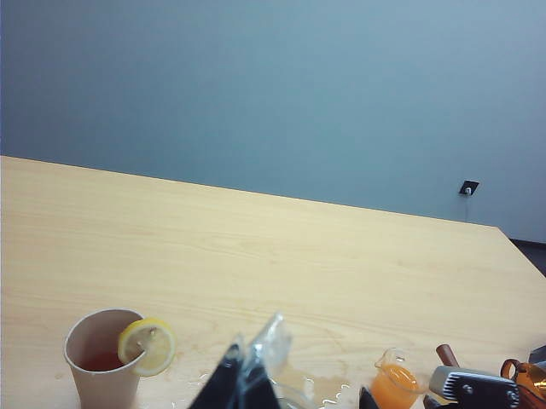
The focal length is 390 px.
<question>What up/down adjustment of the end effector, in its own frame, centers it on the orange juice seen at (395, 388)? Roughly is fine.</question>
<answer>325 millimeters down.</answer>
<question>How far am I from the lemon slice, measured at the fingertips? Roughly is fine.</question>
<answer>309 millimeters.</answer>
<question>Suppose you drive the end effector forward by 300 millimeters. Would you still come up short of the orange juice seen at (395, 388)? Reply YES or NO.</question>
<answer>NO.</answer>
